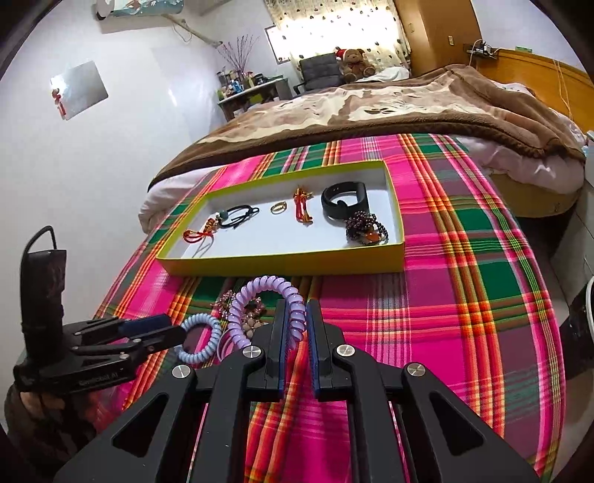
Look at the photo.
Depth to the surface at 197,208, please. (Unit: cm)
I'd say 33 cm.
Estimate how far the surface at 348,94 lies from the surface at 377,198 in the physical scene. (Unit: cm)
It comes to 128 cm.
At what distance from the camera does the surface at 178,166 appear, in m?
Approximately 0.74 m.
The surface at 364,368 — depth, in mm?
Somewhere near 65 mm.
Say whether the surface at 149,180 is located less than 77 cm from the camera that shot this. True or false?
false
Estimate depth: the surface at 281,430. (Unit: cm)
Roughly 11 cm.
